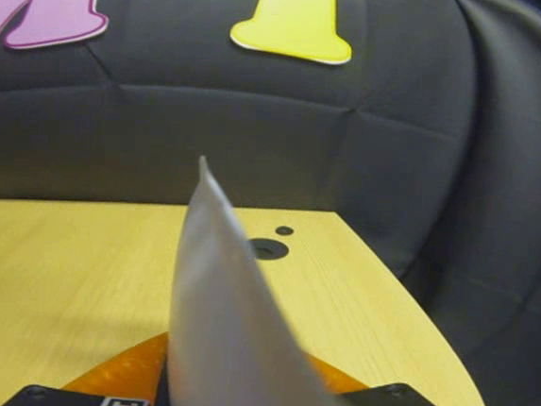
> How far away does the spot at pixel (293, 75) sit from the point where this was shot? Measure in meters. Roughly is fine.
about 0.35 m
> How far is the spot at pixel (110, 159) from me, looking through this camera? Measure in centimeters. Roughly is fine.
about 36 cm
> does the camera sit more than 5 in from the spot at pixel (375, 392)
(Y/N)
N
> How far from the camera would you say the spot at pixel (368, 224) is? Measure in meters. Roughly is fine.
about 0.51 m
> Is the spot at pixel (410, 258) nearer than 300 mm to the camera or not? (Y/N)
N
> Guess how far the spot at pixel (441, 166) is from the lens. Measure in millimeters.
about 473 mm
